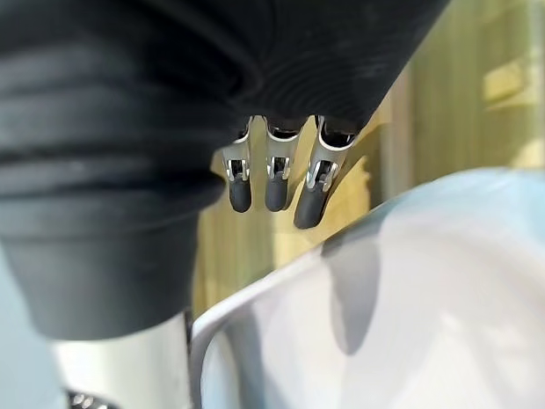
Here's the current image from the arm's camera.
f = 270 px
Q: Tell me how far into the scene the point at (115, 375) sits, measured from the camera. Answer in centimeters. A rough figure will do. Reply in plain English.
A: The point at (115, 375) is at a depth of 5 centimeters.
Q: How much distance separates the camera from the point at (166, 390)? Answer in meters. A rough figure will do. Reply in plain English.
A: The z-distance from the camera to the point at (166, 390) is 0.05 meters.
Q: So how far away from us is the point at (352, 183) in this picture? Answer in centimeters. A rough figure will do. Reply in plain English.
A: The z-distance from the camera to the point at (352, 183) is 16 centimeters.
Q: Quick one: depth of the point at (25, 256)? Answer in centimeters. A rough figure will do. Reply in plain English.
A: The point at (25, 256) lies at roughly 4 centimeters from the camera.
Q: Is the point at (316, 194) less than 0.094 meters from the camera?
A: No
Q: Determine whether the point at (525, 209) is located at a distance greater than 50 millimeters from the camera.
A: Yes
